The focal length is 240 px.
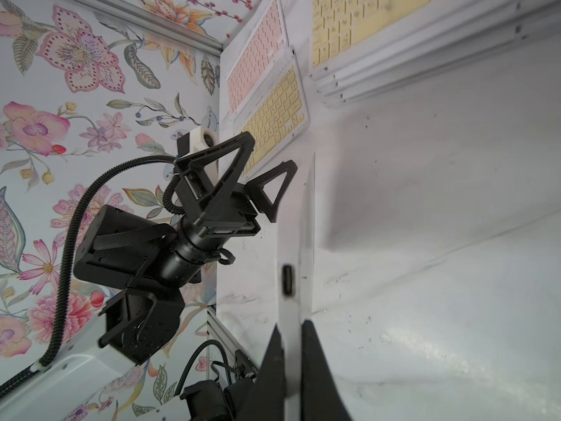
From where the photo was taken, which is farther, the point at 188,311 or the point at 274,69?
the point at 188,311

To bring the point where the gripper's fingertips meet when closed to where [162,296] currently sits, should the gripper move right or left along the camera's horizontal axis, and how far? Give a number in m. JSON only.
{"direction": "left", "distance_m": 0.137}

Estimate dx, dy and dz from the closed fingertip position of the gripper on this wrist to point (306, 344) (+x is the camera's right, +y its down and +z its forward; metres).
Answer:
(0.003, -0.006, -0.017)

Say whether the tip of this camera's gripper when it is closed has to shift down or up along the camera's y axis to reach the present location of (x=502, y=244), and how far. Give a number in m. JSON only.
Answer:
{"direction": "up", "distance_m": 0.021}

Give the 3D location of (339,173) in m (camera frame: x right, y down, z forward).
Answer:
(0.083, -0.048, 0.320)

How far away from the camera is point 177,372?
720 mm

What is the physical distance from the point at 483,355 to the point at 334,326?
0.171m

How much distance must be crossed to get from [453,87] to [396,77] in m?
0.057

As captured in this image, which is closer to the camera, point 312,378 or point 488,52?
point 312,378

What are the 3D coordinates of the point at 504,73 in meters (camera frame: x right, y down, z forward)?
(0.184, -0.104, 0.179)

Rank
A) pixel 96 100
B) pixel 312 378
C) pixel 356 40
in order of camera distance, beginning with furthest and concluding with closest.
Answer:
pixel 96 100 > pixel 356 40 > pixel 312 378

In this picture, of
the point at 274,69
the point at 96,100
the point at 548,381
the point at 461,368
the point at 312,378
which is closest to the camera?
the point at 312,378

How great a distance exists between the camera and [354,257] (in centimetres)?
30.3

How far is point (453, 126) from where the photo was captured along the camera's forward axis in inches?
8.22

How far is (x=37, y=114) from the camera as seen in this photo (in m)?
0.517

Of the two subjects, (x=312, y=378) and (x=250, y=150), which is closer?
(x=312, y=378)

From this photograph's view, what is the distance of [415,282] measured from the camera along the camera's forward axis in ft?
0.791

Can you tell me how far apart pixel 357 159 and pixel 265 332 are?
14.48 inches

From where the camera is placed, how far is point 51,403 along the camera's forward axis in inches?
9.51

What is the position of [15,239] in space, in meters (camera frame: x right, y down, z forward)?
(-0.545, 0.056, 0.517)

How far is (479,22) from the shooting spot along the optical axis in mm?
173

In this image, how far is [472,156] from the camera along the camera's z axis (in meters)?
0.198

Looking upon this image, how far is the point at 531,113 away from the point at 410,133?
0.302 ft

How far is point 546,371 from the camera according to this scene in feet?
0.546

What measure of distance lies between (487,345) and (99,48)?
84.2 centimetres

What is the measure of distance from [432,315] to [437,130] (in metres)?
0.171

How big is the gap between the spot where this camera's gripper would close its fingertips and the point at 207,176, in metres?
0.166
